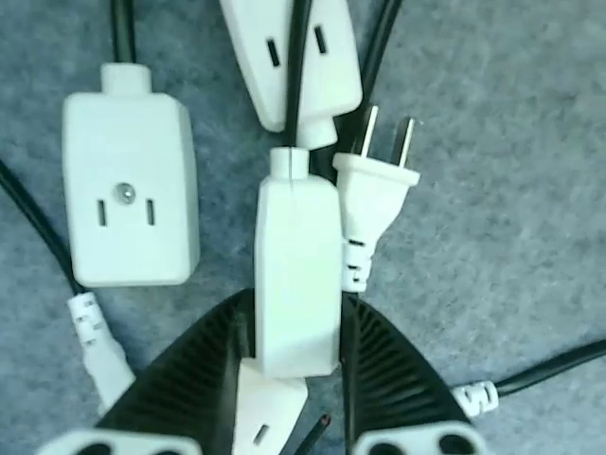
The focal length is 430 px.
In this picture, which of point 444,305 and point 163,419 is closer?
point 163,419

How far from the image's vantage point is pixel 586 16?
0.429 feet

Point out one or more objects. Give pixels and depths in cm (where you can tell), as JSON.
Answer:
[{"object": "white two-prong plug", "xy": [374, 195], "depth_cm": 12.3}, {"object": "slim white two-slot socket", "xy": [331, 57], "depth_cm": 11.3}, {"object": "black cord", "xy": [298, 66]}, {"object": "narrow white rectangular socket block", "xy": [295, 256], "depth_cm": 11.5}, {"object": "wide white socket box", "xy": [129, 205], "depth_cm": 11.5}]

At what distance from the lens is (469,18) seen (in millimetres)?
128

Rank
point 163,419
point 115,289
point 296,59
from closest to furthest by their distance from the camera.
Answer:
point 163,419 < point 296,59 < point 115,289

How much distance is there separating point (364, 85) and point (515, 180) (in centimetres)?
5.9

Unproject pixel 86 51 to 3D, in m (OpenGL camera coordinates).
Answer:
(-0.065, 0.050, -0.123)

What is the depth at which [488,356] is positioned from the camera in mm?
148

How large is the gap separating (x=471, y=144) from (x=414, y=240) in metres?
0.035

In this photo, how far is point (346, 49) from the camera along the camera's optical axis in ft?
0.371

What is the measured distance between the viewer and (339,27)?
0.366 feet

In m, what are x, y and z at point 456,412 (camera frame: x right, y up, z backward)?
(0.028, -0.036, -0.084)

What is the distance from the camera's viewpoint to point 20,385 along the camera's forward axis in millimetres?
135

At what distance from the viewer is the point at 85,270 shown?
0.378 feet

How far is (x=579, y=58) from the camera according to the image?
0.440 feet

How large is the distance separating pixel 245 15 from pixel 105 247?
0.071 m

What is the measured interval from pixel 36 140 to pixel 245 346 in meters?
0.085

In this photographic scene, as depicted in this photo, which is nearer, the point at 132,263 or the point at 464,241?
the point at 132,263
